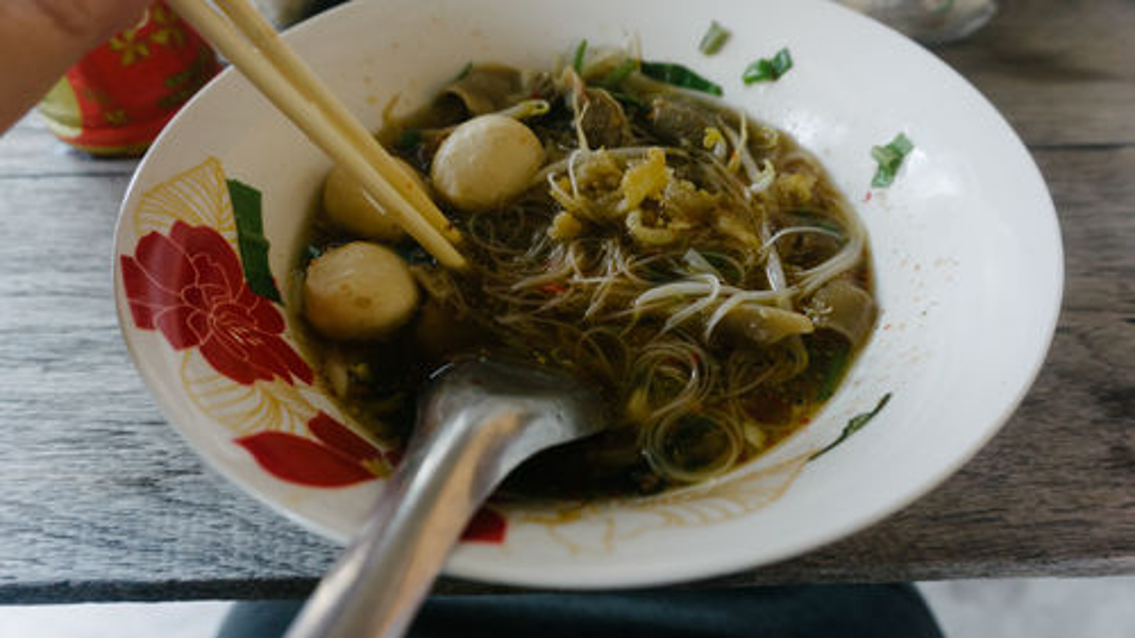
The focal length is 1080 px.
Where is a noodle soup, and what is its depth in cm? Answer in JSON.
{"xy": [600, 271], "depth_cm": 23.2}
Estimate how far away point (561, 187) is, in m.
0.240
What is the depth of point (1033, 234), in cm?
18.9
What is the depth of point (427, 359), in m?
0.217
